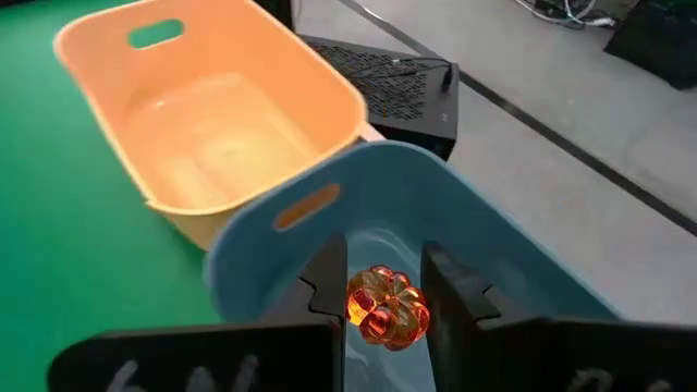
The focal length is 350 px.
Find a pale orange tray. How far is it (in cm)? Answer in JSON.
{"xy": [225, 109], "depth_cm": 23.6}
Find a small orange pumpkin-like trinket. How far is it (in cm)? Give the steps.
Pixel: (386, 303)
Endpoints: (359, 330), (411, 286)
Apparent size = √((411 - 359)² + (330 - 286)²) = 68 px
Physical size ≈ 1.8 cm
Depth = focal length × physical size / apparent size = 350 × 1.8 / 68 = 9.3 cm
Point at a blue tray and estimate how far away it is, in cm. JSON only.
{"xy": [383, 195], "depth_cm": 16.5}
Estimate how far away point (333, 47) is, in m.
0.771
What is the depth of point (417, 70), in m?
0.731
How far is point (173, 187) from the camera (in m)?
0.195
